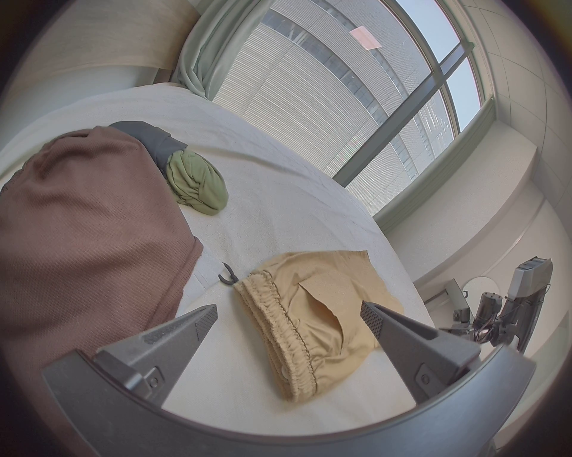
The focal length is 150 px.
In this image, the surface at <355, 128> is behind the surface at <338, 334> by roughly 99 cm.
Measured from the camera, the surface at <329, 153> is 131 cm away.
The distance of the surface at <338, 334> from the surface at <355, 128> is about 154 cm.
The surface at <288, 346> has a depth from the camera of 13 cm.
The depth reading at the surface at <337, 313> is 18 cm.
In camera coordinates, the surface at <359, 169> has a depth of 134 cm.
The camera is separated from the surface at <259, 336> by 16 cm.
